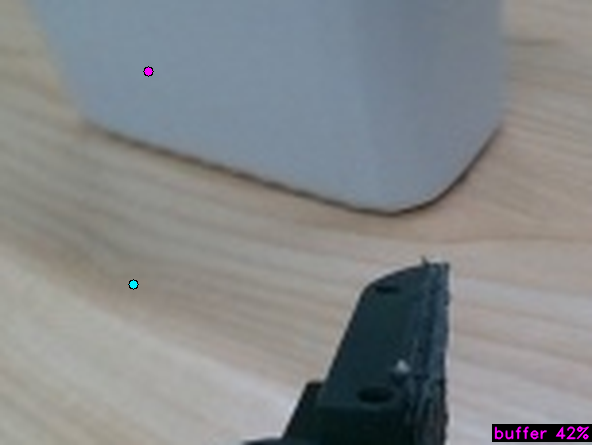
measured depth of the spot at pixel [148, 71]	0.264 m.
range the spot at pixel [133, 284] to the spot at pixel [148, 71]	0.062 m.
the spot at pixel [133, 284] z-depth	0.251 m.
